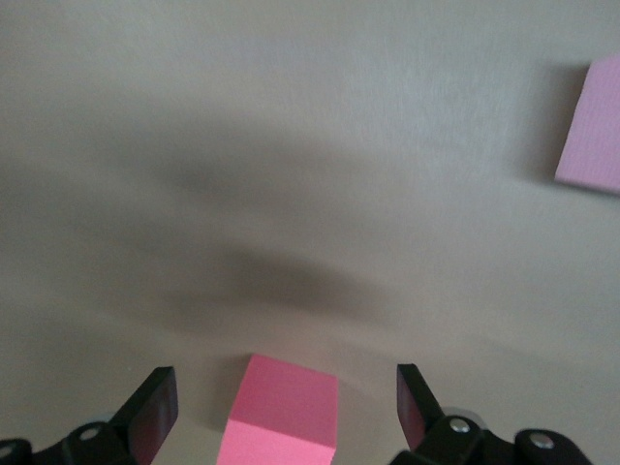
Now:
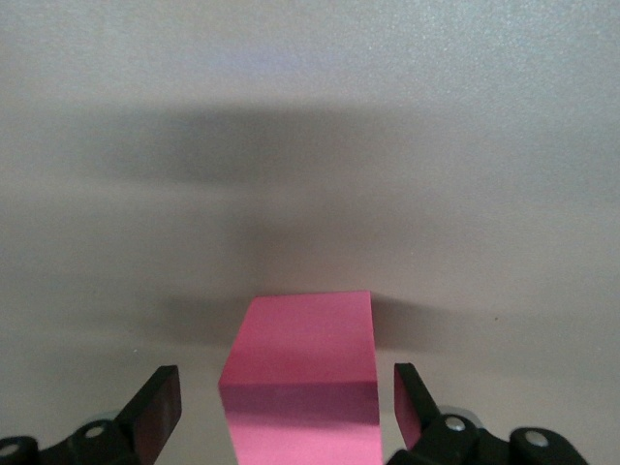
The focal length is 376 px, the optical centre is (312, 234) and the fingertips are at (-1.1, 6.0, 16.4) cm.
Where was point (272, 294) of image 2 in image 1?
[267, 356]
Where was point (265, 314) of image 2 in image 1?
[262, 371]
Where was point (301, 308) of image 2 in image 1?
[289, 375]
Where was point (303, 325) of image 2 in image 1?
[286, 389]
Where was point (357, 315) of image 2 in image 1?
[326, 394]
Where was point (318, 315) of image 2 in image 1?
[298, 385]
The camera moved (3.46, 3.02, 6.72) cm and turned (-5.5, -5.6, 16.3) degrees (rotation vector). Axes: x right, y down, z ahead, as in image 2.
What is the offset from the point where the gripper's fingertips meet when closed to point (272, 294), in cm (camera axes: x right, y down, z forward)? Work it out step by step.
Same point in image 1: (267, 356)
Lens distortion: small
Without the rotation = (267, 356) rotated by (5.5, 5.6, -16.3) degrees = (334, 320)
Parallax in x = 334 - 272 = 62 px
Pixels from centre = 334 - 312 = 22 px
Depth = (focal length * move right - pixels from centre * move ahead) / parallax = (376 * 3.46 - 22 * 6.72) / 62 = (1300.96 - 147.84) / 62 = 1153.12 / 62 = 18.6 cm
Right of the camera = (x - centre x) * depth / focal length = (272 - 312) * 18.6 / 376 = -2.0 cm
Down from the camera = (y - centre y) * depth / focal length = (294 - 234) * 18.6 / 376 = 3.0 cm
From the fingertips = (right, down, depth) - fingertips = (-2.0, 3.0, 18.6) - (-1.1, 6.0, 16.4) = (-0.9, -3.0, 2.2) cm
Between the fingers? no
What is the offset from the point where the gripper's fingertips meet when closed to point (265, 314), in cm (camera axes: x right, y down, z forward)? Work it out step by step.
Same point in image 1: (262, 371)
Lens distortion: small
Without the rotation = (262, 371) rotated by (5.5, 5.6, -16.3) degrees = (334, 334)
Parallax in x = 334 - 265 = 69 px
Pixels from centre = 334 - 312 = 22 px
Depth = (focal length * move right - pixels from centre * move ahead) / parallax = (376 * 3.46 - 22 * 6.72) / 69 = (1300.96 - 147.84) / 69 = 1153.12 / 69 = 16.7 cm
Right of the camera = (x - centre x) * depth / focal length = (265 - 312) * 16.7 / 376 = -2.1 cm
Down from the camera = (y - centre y) * depth / focal length = (314 - 234) * 16.7 / 376 = 3.6 cm
From the fingertips = (right, down, depth) - fingertips = (-2.1, 3.6, 16.7) - (-1.1, 6.0, 16.4) = (-1.0, -2.4, 0.3) cm
Between the fingers? no
